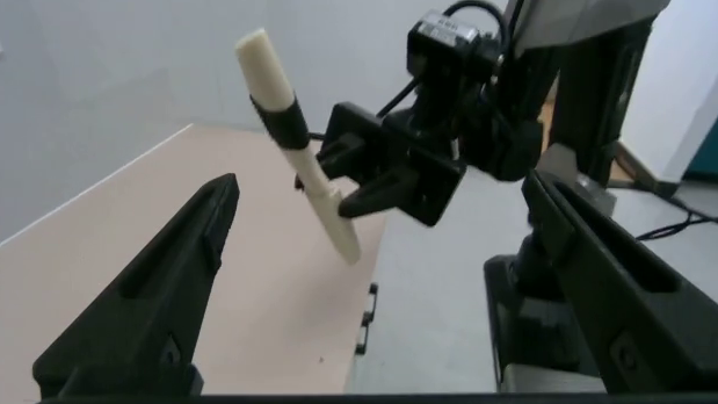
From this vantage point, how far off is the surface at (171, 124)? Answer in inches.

41.3in.

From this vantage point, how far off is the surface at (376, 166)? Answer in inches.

12.8in.

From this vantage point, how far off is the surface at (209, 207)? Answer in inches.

4.4in.

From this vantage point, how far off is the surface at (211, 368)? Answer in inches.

18.8in.

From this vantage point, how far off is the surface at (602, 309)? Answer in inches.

3.6in.

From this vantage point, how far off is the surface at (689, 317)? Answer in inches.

2.9in.

